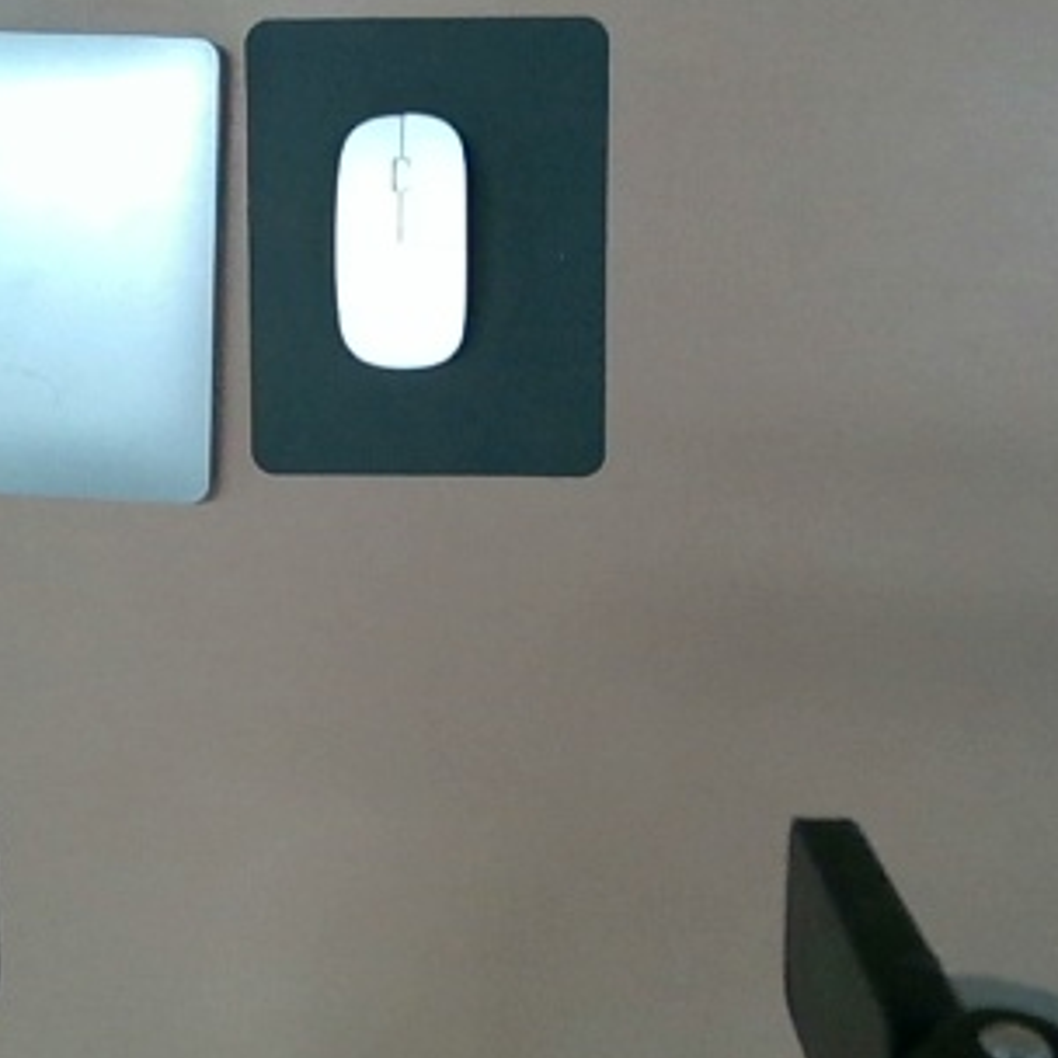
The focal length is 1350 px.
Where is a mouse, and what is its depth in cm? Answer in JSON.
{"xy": [405, 179], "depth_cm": 60.4}
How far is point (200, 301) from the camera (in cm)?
61.5
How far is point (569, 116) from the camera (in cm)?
60.8
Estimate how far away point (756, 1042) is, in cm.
65.2
